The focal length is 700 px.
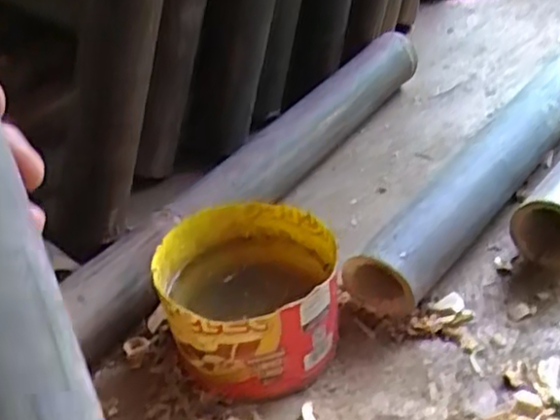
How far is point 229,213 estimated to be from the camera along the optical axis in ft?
2.063

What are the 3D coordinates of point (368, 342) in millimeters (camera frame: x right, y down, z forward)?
(78, 117, 613)

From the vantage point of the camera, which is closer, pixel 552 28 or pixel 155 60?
pixel 155 60

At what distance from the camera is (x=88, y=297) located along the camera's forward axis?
61.0 centimetres

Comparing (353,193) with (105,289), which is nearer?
(105,289)

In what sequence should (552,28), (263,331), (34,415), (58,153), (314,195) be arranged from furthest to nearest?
(552,28) → (58,153) → (314,195) → (263,331) → (34,415)

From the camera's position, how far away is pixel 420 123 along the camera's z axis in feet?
2.666

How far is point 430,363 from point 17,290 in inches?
17.66

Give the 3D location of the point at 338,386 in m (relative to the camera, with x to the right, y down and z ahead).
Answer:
(0.049, 0.147, 0.580)

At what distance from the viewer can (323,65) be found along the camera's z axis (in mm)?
842

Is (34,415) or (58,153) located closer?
(34,415)

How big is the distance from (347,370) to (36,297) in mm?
428

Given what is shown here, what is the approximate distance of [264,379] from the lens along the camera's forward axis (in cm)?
56.1

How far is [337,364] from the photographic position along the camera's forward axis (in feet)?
1.984

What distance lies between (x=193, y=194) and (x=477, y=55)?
1.432ft

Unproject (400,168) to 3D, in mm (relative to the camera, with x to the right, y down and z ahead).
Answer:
(132, -46, 770)

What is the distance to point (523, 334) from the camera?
0.591 m

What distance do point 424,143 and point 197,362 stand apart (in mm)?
376

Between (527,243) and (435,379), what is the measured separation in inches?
6.27

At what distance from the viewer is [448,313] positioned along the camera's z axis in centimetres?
61.3

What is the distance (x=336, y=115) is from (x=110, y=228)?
0.277 m

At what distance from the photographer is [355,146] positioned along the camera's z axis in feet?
2.665

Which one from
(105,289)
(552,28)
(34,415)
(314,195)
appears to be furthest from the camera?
(552,28)
